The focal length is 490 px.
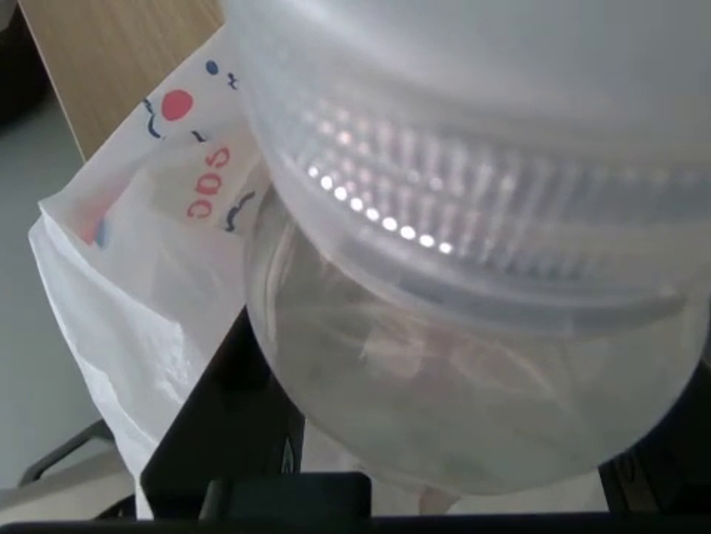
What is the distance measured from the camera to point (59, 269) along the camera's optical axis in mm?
134

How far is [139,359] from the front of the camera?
12.3cm

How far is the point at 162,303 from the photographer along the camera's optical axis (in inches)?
5.33

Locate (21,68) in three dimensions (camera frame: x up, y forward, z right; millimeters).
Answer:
(479, 1218, -804)

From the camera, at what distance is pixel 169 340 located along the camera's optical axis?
0.414 ft

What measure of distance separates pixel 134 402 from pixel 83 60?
0.979 feet

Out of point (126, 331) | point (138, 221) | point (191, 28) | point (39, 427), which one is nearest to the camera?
point (126, 331)

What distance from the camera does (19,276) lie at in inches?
44.03

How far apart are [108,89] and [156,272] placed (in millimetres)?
225

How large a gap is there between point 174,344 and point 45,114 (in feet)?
4.912

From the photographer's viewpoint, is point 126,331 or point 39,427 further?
point 39,427

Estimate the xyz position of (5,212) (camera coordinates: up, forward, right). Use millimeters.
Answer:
(129, 1202, -830)

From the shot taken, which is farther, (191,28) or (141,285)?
(191,28)

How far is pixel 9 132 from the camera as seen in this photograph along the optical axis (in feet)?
4.320

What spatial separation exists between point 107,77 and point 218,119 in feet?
0.625

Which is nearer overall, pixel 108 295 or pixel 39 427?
pixel 108 295

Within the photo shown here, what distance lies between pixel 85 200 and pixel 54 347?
41.44 inches

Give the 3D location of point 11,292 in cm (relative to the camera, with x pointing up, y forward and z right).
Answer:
(-5.6, 110.0, -74.7)

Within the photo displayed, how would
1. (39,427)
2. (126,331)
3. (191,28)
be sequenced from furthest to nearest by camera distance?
1. (39,427)
2. (191,28)
3. (126,331)

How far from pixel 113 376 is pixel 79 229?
0.158 ft

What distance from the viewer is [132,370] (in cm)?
12.3

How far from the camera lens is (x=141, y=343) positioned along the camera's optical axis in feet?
0.410

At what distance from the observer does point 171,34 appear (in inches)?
13.09
